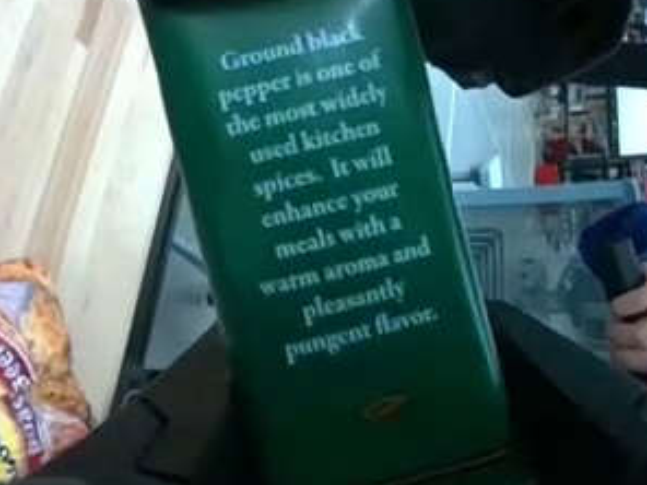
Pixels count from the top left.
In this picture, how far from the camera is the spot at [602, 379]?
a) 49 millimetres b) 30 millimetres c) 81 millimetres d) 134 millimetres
c
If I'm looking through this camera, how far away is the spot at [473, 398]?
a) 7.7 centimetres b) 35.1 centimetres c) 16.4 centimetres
a
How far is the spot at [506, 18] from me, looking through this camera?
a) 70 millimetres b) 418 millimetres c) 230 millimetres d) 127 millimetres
d
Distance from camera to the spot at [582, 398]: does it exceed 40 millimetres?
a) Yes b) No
a
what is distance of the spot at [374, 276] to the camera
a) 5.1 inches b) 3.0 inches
b
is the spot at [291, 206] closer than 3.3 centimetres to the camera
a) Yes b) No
b
